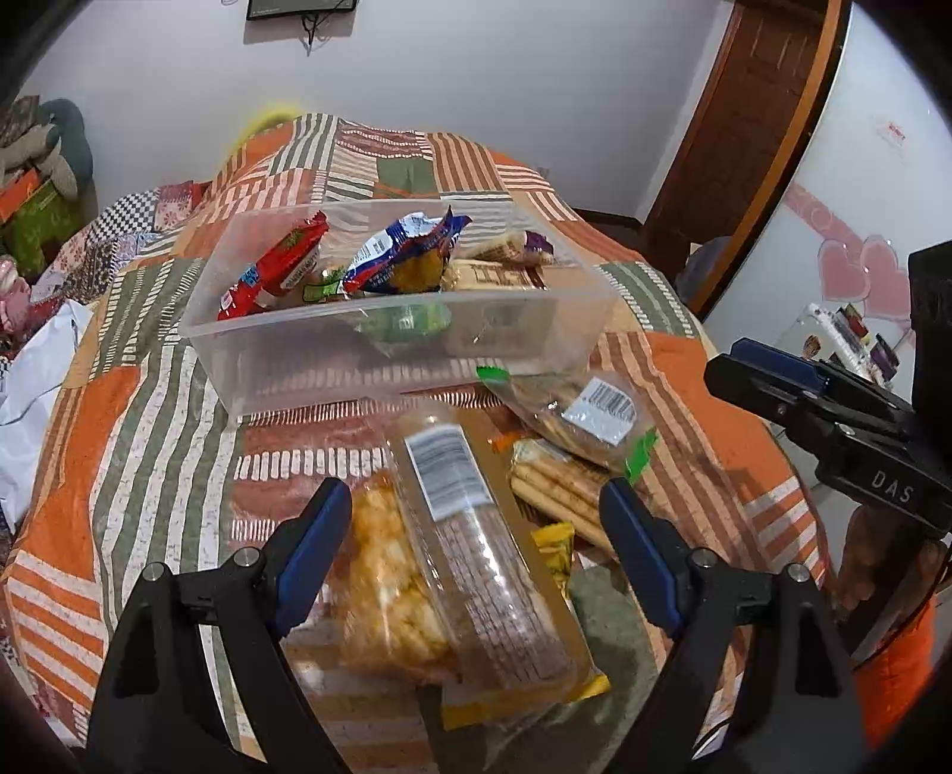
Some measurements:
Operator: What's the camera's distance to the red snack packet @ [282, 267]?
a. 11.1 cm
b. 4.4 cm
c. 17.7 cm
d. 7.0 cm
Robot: c. 17.7 cm
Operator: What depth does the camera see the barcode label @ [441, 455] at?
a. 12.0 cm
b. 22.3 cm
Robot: a. 12.0 cm
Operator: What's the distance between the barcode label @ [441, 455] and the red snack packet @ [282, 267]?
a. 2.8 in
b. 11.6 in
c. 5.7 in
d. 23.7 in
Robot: c. 5.7 in
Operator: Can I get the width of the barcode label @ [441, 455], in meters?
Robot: 0.020 m.
